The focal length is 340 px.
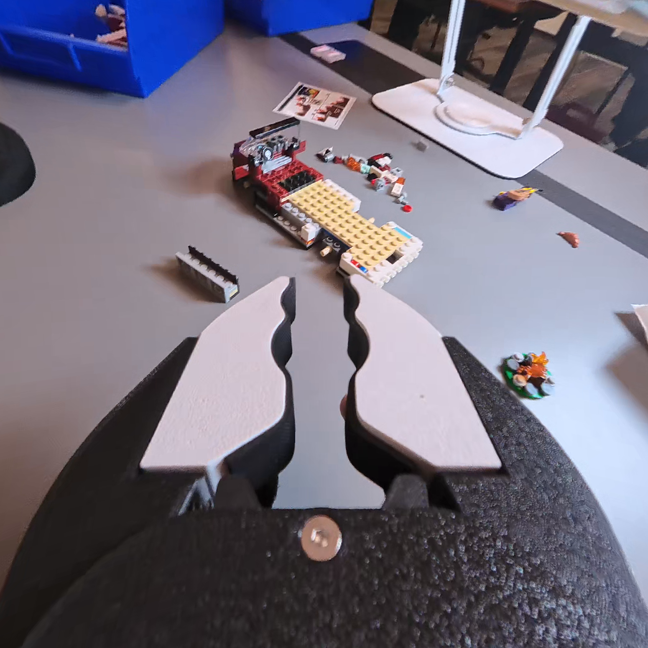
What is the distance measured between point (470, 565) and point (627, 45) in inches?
75.10

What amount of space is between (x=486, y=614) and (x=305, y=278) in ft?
0.746

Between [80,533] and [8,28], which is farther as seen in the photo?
[8,28]

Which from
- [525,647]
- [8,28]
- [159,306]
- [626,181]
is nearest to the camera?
[525,647]

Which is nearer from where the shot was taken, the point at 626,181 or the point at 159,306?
the point at 159,306

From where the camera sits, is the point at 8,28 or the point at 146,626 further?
the point at 8,28

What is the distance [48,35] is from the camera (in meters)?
0.317

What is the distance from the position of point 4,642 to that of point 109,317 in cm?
20.4

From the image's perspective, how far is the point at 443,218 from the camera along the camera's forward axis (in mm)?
318

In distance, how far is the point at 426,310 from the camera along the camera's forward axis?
256mm

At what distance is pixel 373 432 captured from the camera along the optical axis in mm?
71

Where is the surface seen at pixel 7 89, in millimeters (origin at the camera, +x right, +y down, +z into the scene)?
(-347, -259, 348)

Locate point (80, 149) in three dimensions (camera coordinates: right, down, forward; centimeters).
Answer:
(-23.3, -16.9, 30.8)

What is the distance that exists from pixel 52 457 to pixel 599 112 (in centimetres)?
316.3

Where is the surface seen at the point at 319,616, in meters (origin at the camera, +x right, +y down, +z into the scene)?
(-0.001, 0.036, 0.045)

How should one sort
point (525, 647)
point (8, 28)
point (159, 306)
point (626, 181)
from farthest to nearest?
point (626, 181)
point (8, 28)
point (159, 306)
point (525, 647)

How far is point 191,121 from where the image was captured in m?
0.357

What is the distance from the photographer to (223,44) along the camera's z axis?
487mm

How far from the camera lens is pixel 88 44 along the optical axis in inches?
12.52

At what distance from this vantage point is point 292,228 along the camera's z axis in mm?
273

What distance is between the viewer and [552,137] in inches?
17.23

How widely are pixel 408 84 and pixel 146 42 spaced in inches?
13.80
